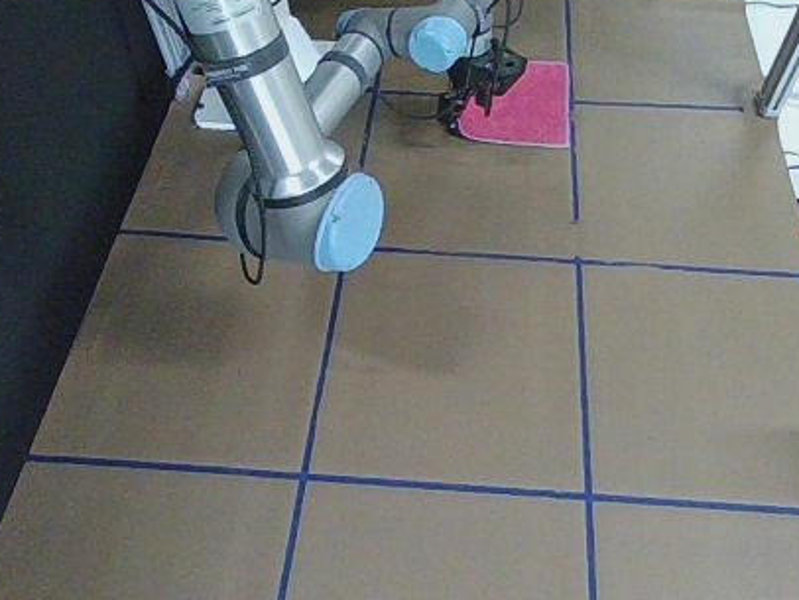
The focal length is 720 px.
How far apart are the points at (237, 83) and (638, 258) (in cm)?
76.6
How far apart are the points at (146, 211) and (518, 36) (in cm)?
86.1
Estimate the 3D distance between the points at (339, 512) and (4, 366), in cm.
59.1
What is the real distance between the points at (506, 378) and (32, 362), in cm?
79.1
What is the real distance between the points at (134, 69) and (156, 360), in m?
0.69
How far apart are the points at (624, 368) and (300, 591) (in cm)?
56.7
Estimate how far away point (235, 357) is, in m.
1.13
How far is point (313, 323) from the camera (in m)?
1.16
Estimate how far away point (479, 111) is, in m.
1.43
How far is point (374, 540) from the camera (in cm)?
97.2
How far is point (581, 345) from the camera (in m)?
1.14
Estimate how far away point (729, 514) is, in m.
0.99
